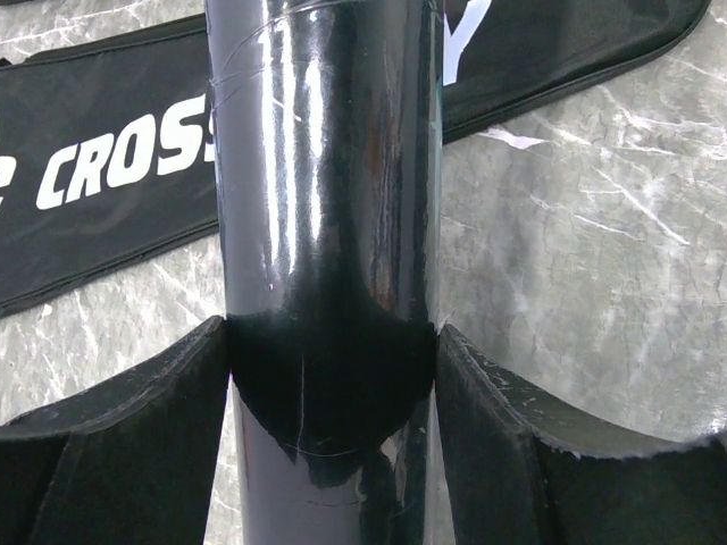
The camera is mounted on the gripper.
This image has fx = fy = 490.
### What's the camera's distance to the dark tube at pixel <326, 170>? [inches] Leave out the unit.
4.5

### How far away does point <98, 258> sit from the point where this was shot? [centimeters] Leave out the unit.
35.3

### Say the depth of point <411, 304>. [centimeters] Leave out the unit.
12.9

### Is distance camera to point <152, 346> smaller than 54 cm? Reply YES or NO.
YES.

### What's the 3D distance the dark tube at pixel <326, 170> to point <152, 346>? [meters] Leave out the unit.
0.264

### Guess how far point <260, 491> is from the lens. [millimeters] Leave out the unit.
138

